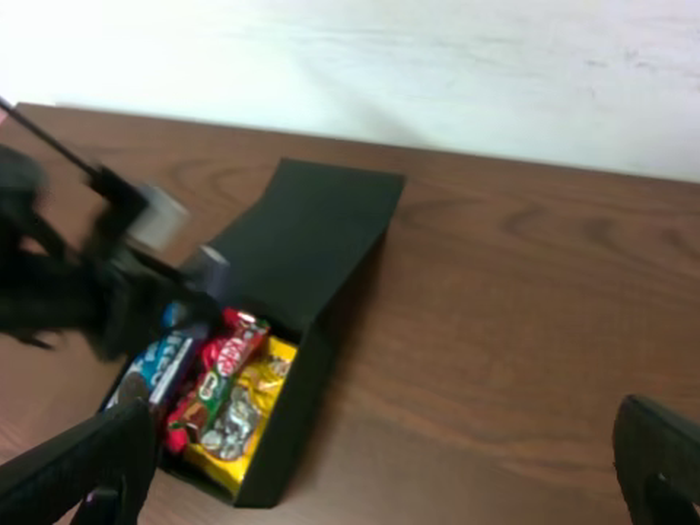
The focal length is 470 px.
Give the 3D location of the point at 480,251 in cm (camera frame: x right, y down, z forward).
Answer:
(15.2, -1.3, 54.3)

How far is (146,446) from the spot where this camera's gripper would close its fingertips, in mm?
45

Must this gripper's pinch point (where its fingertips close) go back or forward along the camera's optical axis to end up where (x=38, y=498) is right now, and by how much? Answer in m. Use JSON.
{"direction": "back", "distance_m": 0.028}

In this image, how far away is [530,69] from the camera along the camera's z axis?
48.6 centimetres

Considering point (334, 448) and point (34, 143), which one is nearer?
point (334, 448)

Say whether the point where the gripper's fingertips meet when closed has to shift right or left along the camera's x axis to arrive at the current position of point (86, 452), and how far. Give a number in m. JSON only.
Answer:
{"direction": "left", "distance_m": 0.047}

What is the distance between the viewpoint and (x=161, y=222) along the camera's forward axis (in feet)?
1.20

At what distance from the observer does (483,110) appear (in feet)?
1.83

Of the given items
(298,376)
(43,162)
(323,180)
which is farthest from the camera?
(43,162)

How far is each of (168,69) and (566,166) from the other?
604mm

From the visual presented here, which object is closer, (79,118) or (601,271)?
(601,271)

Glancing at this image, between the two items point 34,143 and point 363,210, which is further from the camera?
point 34,143

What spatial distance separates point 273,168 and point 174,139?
22.2cm

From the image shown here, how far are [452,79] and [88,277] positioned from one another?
0.42 m

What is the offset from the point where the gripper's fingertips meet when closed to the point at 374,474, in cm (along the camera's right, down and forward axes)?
(1.9, 17.6, 37.4)

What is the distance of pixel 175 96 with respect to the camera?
0.80 meters

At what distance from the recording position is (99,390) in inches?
24.43

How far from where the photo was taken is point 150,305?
36.7 centimetres

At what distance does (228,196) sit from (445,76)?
1.173 feet

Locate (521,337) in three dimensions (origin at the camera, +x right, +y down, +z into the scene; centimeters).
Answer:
(17.9, 7.8, 48.5)

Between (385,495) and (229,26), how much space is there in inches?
23.07

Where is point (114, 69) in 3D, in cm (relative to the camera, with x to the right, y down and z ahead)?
(-39.2, -32.3, 80.7)

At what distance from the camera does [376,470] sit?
47.0cm

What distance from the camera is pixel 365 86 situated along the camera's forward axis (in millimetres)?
606

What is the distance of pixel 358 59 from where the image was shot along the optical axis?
0.57m

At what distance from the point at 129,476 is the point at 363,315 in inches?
18.47

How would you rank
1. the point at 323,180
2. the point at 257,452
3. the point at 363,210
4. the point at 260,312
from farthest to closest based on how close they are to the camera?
the point at 323,180, the point at 363,210, the point at 260,312, the point at 257,452
